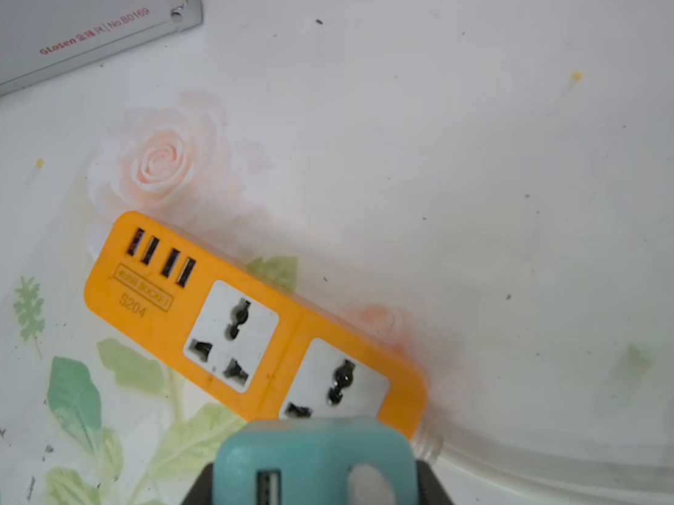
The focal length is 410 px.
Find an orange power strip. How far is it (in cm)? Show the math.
Location: (274, 357)
Edges: (96, 263), (413, 435)
Size in pixels = √((413 - 96)² + (435 - 263)²) = 361 px
Actual size ≈ 15.8 cm
Distance = focal length · actual size / size in pixels = 410 · 15.8 / 361 = 17.9 cm
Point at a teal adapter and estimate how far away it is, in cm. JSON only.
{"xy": [282, 466], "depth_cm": 8.6}
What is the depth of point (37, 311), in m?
0.239
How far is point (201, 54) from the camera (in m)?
0.240
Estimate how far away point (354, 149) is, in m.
0.207
